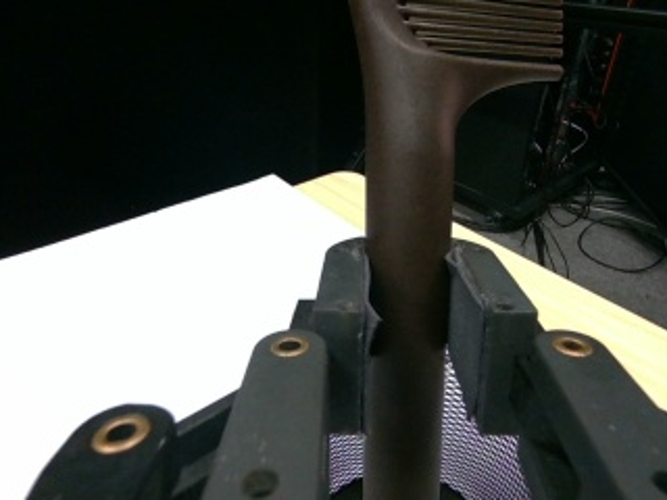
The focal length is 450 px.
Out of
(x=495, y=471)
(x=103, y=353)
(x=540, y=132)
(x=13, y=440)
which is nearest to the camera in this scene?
(x=495, y=471)

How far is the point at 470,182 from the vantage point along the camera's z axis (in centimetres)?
165.1

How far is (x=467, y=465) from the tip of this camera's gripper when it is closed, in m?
0.111

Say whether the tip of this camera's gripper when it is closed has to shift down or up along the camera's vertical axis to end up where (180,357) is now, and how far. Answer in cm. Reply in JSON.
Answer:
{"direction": "down", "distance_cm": 5.4}

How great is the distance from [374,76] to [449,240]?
0.033 m

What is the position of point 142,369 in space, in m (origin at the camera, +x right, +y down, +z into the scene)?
(-0.107, 0.067, 0.262)

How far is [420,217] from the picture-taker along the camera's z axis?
0.079 metres

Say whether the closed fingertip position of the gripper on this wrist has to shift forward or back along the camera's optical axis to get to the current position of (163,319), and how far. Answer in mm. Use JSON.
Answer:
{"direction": "forward", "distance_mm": 185}

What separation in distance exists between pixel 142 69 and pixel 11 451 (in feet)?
1.941

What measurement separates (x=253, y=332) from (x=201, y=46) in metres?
0.600

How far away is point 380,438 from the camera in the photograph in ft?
0.300

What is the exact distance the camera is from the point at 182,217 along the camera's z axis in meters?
0.403

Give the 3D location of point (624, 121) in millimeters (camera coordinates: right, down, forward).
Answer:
(1034, -457, 1527)

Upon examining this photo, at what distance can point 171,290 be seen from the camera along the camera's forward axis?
32.0cm

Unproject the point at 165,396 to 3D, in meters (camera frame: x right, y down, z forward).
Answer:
(-0.088, 0.078, 0.245)

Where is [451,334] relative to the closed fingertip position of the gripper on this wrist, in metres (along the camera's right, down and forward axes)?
(0.006, 0.008, -0.025)

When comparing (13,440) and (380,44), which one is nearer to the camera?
(380,44)

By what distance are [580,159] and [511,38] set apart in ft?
6.177

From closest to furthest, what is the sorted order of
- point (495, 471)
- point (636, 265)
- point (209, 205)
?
1. point (495, 471)
2. point (209, 205)
3. point (636, 265)

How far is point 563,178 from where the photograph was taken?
163.5cm

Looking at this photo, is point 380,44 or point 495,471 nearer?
point 380,44

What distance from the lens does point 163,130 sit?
728mm

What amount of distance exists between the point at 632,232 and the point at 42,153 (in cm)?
168.7

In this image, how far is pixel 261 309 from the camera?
0.990ft

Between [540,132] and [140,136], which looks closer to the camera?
[140,136]

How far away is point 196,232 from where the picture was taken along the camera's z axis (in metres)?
0.384

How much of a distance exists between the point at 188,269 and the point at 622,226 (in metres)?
1.663
